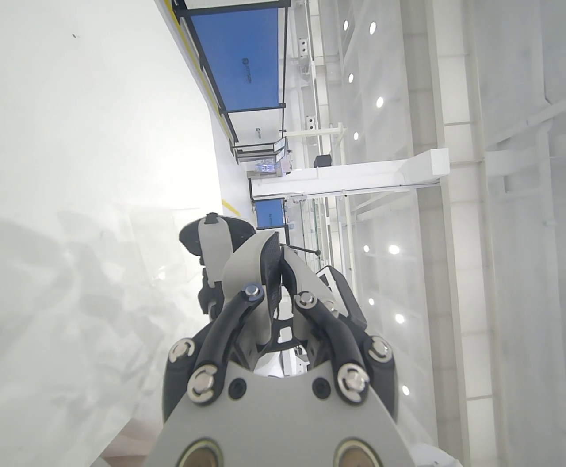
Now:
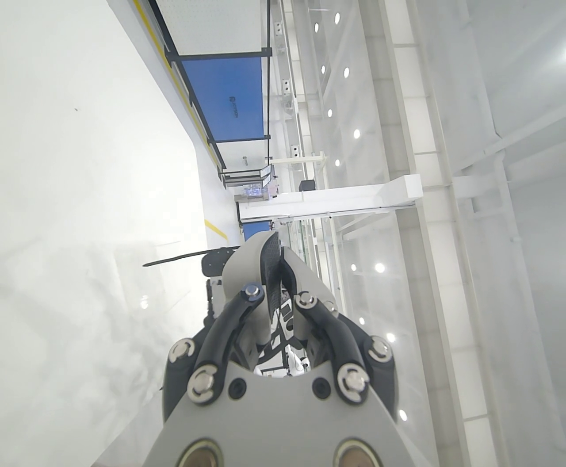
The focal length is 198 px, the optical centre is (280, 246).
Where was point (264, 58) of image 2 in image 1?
[281, 11]
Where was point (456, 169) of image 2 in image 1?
[491, 142]
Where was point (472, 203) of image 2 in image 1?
[504, 181]
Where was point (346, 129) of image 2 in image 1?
[368, 97]
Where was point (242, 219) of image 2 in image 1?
[254, 196]
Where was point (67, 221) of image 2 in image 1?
[70, 174]
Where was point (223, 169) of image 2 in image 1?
[236, 142]
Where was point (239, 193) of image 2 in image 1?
[251, 169]
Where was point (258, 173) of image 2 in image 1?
[271, 147]
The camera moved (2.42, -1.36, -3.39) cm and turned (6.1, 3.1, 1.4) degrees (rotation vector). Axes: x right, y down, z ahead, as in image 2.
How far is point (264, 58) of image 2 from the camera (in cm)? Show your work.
Same point in image 1: (281, 11)
Lens distortion: small
Corrected for the turn = (281, 11) rotated by (-6.1, -3.1, -1.4) degrees = (266, 56)
Parallax in x = 266 - 264 = 2 px, too small to triangulate
Estimated depth: about 187.6 cm
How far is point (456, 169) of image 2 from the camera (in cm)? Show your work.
Same point in image 1: (491, 142)
Lens distortion: small
Corrected for the turn = (491, 142) rotated by (-6.1, -3.1, -1.4) degrees = (458, 168)
Parallax in x = 458 - 456 = 2 px, too small to triangulate
Estimated depth: about 325.9 cm
